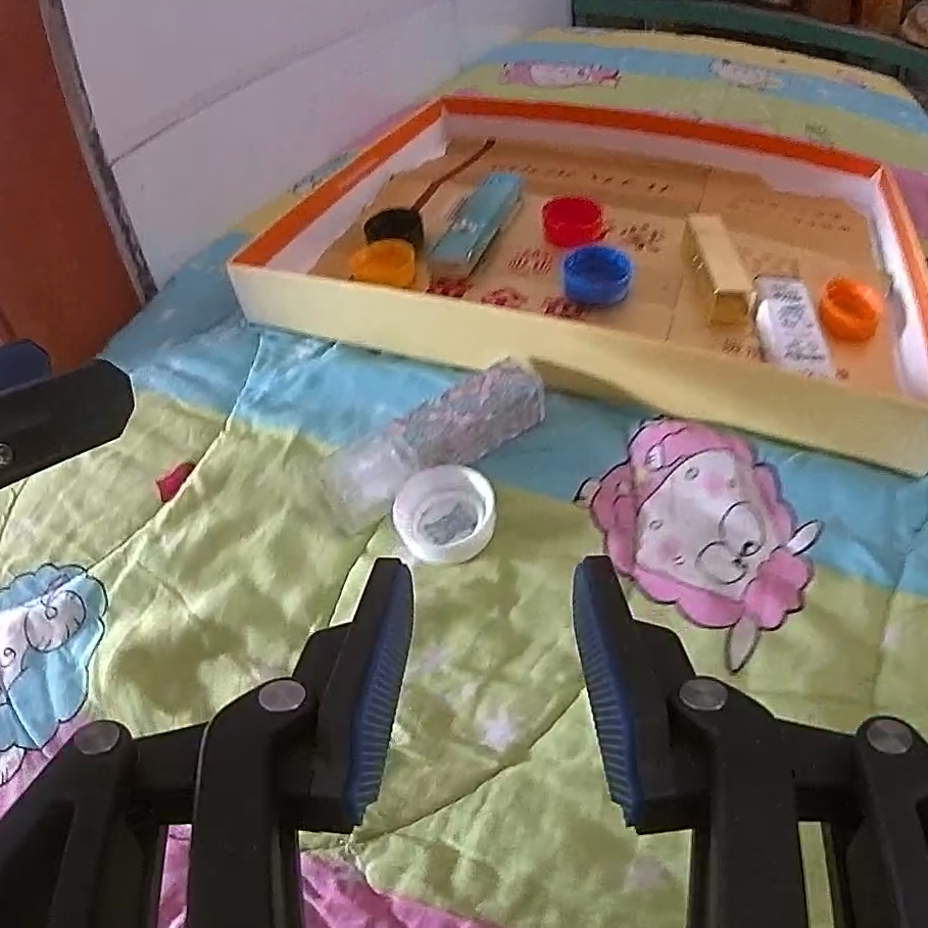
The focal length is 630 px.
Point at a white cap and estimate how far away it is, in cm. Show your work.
Position in the image: (443, 516)
Edges: (392, 522), (495, 509)
Size in pixels = sqrt((495 - 392)**2 + (522 - 509)**2) = 104 px
True size ~ 3.2 cm
Distance from the camera = focal length * true size / size in pixels = 630 * 3.2 / 104 = 19.4 cm
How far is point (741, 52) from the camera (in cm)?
62.9
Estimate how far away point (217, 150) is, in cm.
32.8
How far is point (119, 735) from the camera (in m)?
0.064
